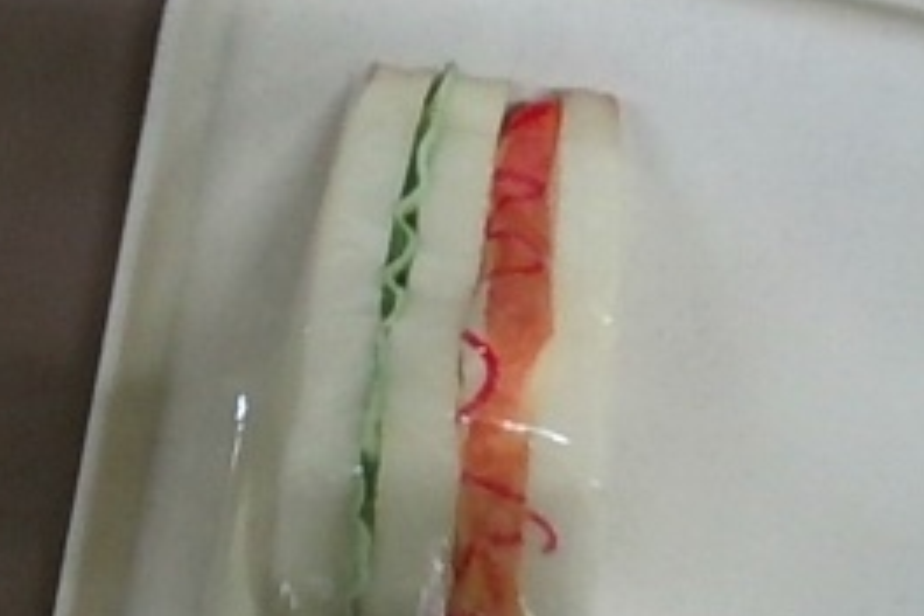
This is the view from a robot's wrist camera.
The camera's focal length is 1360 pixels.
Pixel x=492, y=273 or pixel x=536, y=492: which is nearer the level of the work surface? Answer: pixel x=492, y=273
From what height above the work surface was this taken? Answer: 26.0 cm
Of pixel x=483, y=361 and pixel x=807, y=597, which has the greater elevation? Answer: pixel x=483, y=361
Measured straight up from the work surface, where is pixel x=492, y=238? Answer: 3.8 cm
